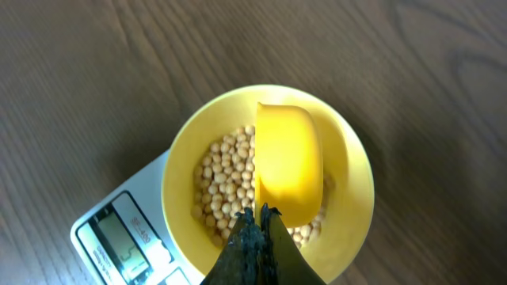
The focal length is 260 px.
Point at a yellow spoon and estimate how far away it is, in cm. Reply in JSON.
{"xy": [289, 174], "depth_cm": 10.1}
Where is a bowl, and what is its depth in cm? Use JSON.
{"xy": [227, 113], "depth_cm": 16.6}
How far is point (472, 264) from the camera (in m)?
0.212
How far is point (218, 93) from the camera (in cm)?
24.5
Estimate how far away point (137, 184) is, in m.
0.204
